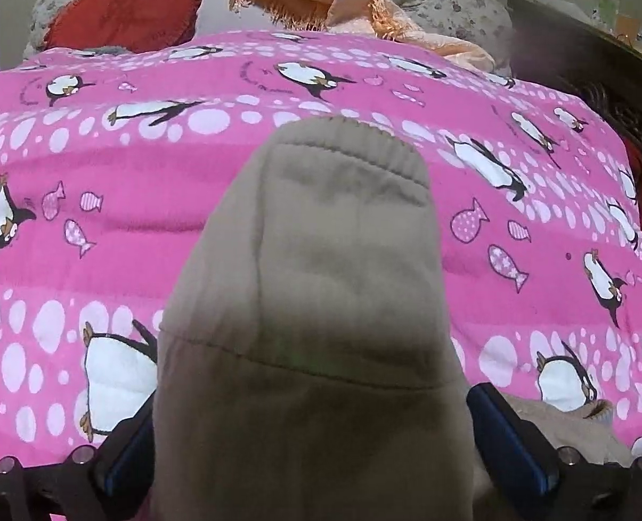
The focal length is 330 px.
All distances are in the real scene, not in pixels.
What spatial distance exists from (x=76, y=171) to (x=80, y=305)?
0.063 m

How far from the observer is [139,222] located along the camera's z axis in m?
0.120

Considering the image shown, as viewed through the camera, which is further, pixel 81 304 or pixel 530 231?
pixel 530 231

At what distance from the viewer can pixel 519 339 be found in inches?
4.65

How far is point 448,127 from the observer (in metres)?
0.187

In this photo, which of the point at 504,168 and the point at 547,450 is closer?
the point at 547,450

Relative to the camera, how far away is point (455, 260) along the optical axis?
4.92 inches

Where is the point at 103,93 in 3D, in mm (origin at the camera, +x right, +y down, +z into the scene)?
(-146, -117, 165)

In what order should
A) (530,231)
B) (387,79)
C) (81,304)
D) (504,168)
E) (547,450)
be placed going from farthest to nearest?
(387,79) → (504,168) → (530,231) → (81,304) → (547,450)

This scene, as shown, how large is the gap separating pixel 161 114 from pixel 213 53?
13.6cm

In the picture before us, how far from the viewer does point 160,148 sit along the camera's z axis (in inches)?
4.80

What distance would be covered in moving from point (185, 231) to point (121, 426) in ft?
0.252

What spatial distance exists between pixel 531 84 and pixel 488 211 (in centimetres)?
40.4

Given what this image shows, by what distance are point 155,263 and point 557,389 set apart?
0.180 metres

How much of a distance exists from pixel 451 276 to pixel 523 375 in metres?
0.054

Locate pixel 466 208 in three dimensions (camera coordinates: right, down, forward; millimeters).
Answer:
(62, -23, 130)

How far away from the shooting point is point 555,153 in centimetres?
21.7

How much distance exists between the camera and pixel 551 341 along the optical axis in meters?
0.121

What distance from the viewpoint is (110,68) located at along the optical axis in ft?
0.672

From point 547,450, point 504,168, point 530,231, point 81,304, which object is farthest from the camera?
point 504,168

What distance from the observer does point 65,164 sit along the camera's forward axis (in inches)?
4.58

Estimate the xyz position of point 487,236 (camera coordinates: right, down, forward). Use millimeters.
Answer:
(71, -11, 128)

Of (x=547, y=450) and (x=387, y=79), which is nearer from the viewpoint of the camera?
(x=547, y=450)
